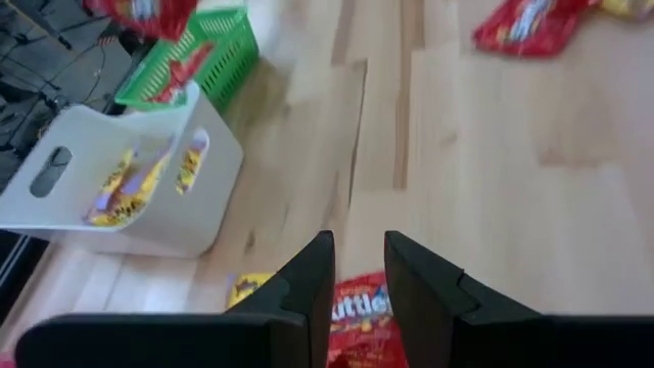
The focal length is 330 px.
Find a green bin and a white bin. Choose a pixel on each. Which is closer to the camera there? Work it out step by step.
Green bin: pixel (228, 67), depth ~ 37.0 cm
White bin: pixel (171, 230), depth ~ 24.7 cm
Compare the depths: 24.7 < 37.0
Closer to the camera: white bin
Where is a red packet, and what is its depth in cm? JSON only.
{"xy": [529, 27], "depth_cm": 26.8}
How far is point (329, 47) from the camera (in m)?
0.373
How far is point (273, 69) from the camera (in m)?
0.391
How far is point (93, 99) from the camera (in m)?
2.659
